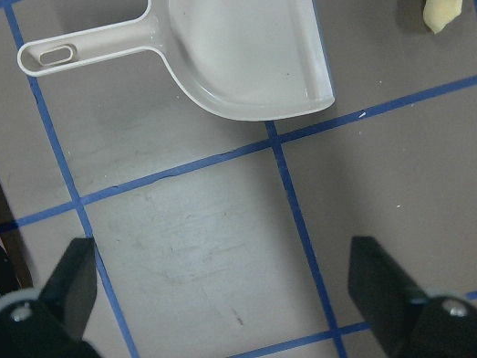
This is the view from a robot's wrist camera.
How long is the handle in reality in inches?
5.1 inches
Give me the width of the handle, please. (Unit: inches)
1.1 inches
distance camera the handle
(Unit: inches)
15.0 inches
